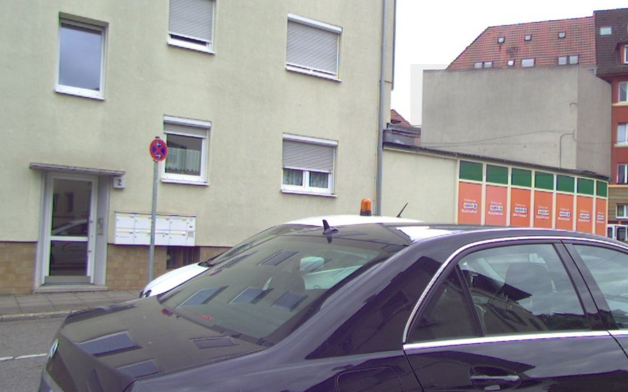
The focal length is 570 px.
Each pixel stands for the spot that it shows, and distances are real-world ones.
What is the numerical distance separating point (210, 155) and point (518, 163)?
10.6m

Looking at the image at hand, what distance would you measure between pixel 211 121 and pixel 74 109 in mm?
2893

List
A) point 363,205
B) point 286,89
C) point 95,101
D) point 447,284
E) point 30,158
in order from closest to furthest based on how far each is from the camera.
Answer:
point 447,284
point 30,158
point 95,101
point 286,89
point 363,205

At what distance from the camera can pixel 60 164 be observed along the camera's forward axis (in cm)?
1122

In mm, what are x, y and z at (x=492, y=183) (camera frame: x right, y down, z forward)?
(5681, -386, 18110)

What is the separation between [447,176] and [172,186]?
27.8ft

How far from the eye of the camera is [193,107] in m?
13.0

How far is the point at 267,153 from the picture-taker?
45.9 feet

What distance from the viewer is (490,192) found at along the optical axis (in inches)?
712

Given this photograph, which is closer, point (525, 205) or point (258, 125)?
point (258, 125)

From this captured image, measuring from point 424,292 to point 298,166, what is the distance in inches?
444

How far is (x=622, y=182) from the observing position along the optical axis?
153ft

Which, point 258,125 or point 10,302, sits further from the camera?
point 258,125

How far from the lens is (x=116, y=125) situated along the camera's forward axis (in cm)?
1216

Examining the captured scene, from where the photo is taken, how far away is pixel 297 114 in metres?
14.4

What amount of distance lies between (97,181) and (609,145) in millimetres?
45983

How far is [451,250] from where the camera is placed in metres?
2.24

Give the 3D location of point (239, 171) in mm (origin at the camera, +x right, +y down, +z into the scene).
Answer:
(-1748, -540, 13563)

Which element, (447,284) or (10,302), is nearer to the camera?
(447,284)

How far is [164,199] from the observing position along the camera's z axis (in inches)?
498

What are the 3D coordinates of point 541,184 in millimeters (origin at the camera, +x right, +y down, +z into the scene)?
(7753, -364, 19336)

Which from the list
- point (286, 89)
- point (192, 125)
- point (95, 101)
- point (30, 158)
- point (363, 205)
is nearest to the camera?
point (30, 158)

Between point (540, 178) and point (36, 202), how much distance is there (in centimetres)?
1540
